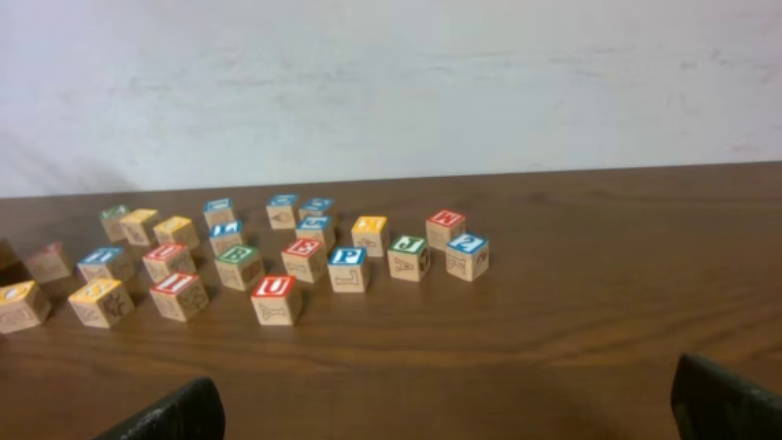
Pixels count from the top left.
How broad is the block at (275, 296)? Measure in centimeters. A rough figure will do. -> approx. 4 centimeters
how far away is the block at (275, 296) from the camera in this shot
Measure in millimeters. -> approx. 359 millimeters
